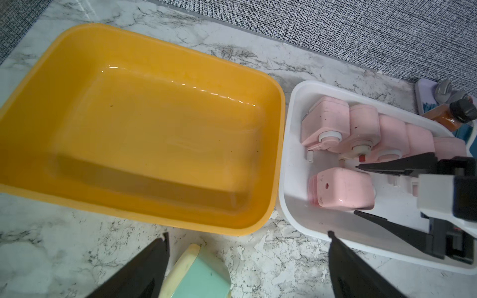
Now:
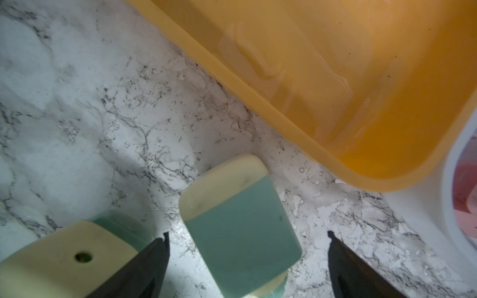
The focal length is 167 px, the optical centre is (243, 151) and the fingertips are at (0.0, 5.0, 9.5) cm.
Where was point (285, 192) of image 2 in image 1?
[230, 249]
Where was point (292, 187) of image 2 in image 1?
[233, 243]
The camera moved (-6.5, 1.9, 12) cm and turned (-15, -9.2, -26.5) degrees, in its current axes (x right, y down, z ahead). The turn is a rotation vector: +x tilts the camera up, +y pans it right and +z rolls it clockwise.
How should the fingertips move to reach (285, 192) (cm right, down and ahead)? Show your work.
Match in image 1: (230, 249)
Lens distortion: small
With the camera's turn undone = (230, 249) rotated by (15, 9.2, 26.5) degrees = (228, 189)
Shift in x = 228 - 285 = -57 px
Pixels from centre = 228 - 243 = -15 px
Depth = (focal length × move right - pixels from centre × move ahead) / shift = (167 × (-6.5) - (-15) × 12) / (-57) = (-1085.5 - (-180)) / (-57) = -905.5 / (-57) = 15.9 cm
Right of the camera ≈ 4.0 cm
Down from the camera ≈ 3.6 cm
From the fingertips = (right, down, depth) - fingertips = (4.0, 3.6, 15.9) - (0.0, 5.0, 9.5) = (4.0, -1.4, 6.4) cm
Between the fingers? no
